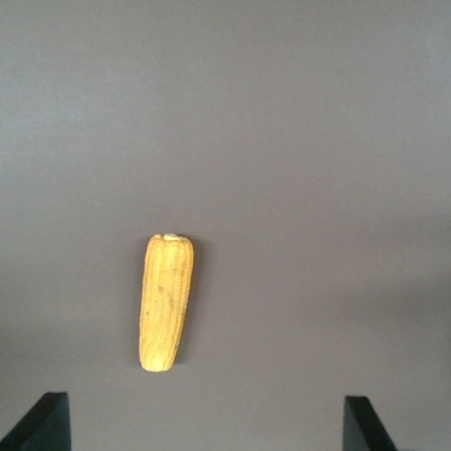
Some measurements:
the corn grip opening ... 4.7 centimetres
